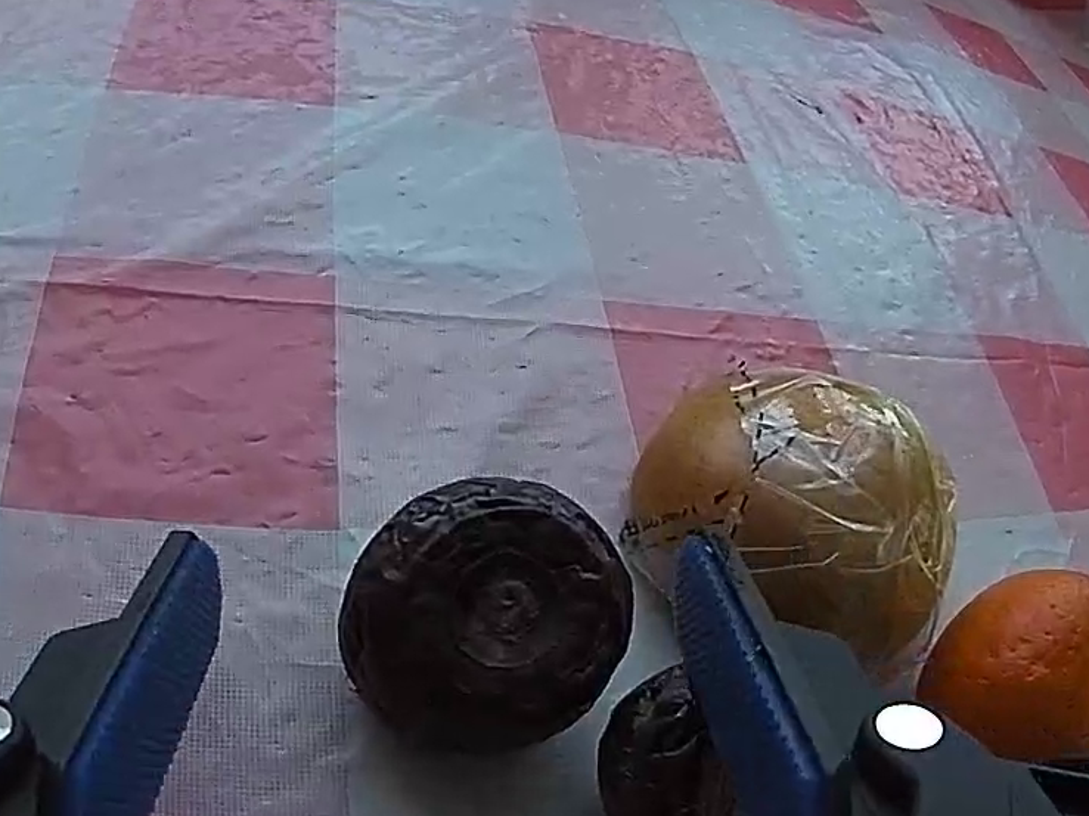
1. distance from camera to the dark wrinkled fruit located at 492,605?
A: 3.0 inches
B: 7.4 inches
C: 4.7 inches
D: 1.9 inches
C
2. Can you estimate how wide the dark wrinkled fruit located at 492,605 actually is?
A: 1.6 inches
B: 0.9 inches
A
